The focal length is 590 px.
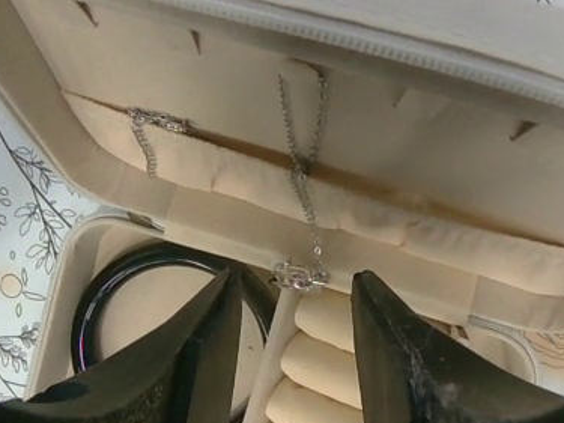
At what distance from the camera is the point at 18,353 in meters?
0.226

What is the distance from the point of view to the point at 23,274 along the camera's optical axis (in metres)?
0.223

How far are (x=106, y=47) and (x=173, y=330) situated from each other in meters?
0.064

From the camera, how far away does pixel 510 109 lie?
9.0 cm

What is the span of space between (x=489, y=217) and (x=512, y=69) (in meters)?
0.068

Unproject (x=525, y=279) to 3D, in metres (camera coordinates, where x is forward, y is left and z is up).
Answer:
(0.166, -0.070, -0.019)

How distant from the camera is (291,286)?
18.5cm

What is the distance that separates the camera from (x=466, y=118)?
111mm

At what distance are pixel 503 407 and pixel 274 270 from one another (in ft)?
0.391

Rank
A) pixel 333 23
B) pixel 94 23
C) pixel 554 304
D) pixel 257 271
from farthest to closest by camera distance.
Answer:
pixel 257 271, pixel 554 304, pixel 94 23, pixel 333 23

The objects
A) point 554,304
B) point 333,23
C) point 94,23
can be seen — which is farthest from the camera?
point 554,304

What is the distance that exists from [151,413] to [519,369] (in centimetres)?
14.2

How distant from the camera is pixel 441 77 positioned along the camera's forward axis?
8.5 centimetres

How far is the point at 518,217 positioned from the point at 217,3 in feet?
0.297

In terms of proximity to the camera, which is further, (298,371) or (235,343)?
(298,371)

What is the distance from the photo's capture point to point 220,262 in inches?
7.89

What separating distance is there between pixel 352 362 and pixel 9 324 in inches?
5.20

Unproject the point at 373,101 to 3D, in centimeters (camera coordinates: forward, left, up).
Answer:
(11.7, -1.8, 2.2)

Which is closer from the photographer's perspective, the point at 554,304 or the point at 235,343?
the point at 235,343

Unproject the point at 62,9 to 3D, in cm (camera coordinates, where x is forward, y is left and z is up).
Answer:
(11.7, 4.3, 4.0)

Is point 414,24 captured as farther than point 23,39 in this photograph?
No

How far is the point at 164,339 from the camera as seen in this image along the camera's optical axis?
10.0 cm

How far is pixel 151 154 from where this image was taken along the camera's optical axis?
0.557 ft
